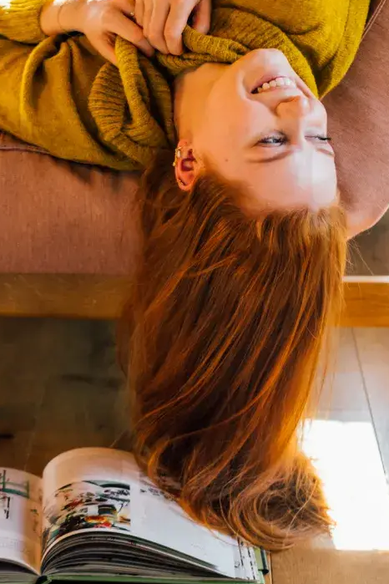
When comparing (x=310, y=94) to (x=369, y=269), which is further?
(x=369, y=269)

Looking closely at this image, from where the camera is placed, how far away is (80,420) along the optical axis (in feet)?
6.41

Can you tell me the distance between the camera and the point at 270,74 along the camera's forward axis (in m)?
1.54

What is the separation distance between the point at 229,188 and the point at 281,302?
152mm

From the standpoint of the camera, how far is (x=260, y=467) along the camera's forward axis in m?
1.62

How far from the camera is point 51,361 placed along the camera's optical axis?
2.17 m

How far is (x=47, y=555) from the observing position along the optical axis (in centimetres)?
153

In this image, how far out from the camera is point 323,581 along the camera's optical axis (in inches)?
62.0

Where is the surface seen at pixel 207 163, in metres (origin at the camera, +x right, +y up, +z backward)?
(0.02, 0.16, -1.55)

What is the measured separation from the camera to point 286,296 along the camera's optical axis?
1.53m

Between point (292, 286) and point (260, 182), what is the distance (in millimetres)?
133

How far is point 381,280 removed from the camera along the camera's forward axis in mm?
1832

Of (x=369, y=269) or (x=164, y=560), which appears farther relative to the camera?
(x=369, y=269)

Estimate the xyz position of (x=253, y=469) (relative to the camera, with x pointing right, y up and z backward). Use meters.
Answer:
(0.07, -0.22, -1.62)

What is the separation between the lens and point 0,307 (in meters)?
1.84

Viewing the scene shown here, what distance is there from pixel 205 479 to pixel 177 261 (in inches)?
11.0

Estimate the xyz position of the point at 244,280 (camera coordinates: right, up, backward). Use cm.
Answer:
(6, 1, -153)

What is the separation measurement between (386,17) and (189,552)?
754 mm

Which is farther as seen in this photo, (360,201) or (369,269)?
(369,269)

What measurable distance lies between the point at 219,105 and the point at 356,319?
0.45 metres

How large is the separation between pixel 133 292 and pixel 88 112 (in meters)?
0.25
